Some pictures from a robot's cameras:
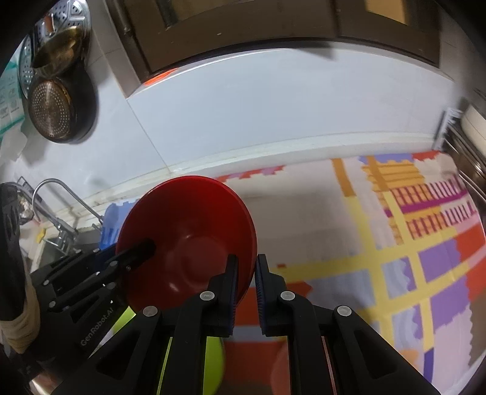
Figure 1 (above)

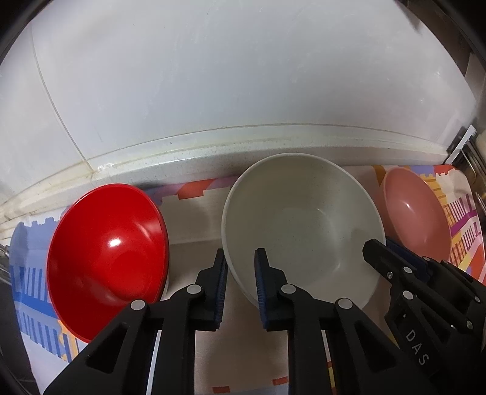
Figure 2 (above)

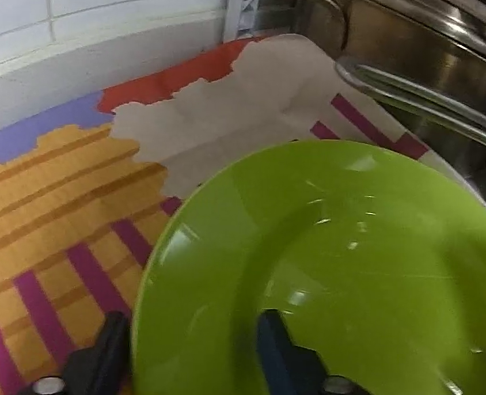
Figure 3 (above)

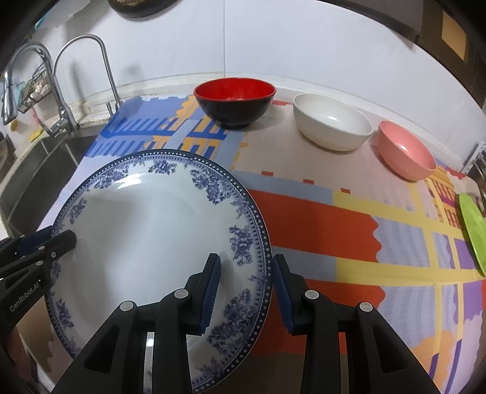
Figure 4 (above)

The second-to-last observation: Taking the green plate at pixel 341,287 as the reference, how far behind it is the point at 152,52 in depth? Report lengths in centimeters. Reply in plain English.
Depth difference is 7.7 centimetres.
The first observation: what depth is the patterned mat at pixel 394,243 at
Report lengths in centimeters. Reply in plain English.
It's 23.6 centimetres away.
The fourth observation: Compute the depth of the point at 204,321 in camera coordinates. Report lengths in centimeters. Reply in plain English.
Roughly 6.9 centimetres.
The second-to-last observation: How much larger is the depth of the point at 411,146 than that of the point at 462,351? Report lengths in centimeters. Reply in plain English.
Around 5.4 centimetres, I think.
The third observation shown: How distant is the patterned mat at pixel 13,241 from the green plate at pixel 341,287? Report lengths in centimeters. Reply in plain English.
14.4 centimetres or so.
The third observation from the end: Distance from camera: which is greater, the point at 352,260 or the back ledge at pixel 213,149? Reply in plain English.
The back ledge at pixel 213,149 is further.
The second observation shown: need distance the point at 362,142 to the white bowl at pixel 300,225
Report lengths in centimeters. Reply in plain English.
Roughly 14.1 centimetres.
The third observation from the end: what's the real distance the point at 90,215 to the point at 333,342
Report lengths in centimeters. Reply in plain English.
18.6 centimetres
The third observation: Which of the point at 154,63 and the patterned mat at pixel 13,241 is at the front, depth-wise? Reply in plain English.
Looks like the patterned mat at pixel 13,241.
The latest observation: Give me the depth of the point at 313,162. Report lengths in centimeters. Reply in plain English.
Roughly 22.8 centimetres from the viewpoint.
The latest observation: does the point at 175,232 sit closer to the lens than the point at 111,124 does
Yes
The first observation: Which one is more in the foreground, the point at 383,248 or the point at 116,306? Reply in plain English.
The point at 116,306 is closest.
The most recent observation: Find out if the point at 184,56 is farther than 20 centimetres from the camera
Yes
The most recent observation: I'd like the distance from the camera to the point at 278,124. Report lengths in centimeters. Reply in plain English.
Estimated at 27.8 centimetres.
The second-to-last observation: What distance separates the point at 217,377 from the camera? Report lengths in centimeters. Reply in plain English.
It's about 10.2 centimetres away.
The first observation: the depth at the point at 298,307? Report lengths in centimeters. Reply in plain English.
The camera is 6.8 centimetres from the point at 298,307.
